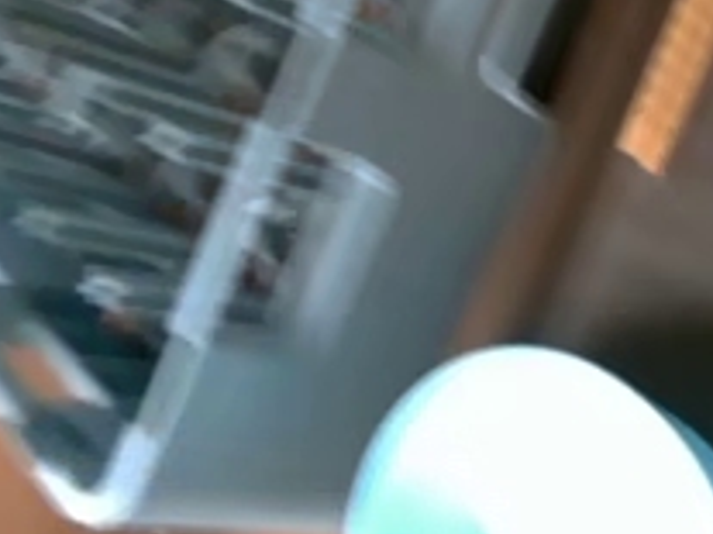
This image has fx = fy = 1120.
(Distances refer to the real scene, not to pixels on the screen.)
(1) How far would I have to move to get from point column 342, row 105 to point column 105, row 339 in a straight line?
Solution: About 17.8 cm.
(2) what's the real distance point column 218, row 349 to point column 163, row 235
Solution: About 16.3 cm.
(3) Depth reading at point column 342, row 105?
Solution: About 31.3 cm.
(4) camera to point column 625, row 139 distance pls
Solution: About 33.4 cm.
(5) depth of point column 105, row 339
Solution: About 44.6 cm.
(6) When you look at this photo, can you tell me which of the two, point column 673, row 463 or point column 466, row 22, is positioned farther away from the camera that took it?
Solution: Point column 466, row 22.
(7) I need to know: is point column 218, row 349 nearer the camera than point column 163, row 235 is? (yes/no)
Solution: Yes.
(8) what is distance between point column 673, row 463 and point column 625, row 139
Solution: About 10.7 cm.
